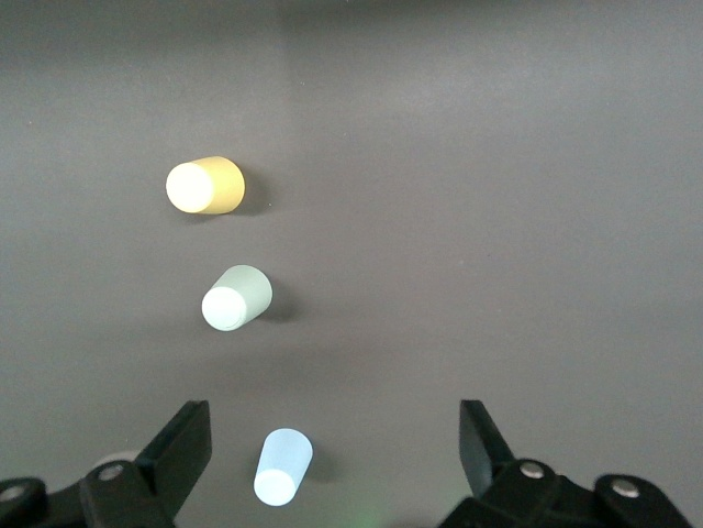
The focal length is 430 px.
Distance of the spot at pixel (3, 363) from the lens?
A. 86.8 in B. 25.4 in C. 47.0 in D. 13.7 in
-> B
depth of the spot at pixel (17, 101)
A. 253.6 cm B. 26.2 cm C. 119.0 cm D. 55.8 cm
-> D
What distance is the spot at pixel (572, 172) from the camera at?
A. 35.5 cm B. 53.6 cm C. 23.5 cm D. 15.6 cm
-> B
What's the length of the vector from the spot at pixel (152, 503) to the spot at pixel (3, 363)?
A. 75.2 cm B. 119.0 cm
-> A
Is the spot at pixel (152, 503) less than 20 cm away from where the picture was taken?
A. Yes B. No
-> A
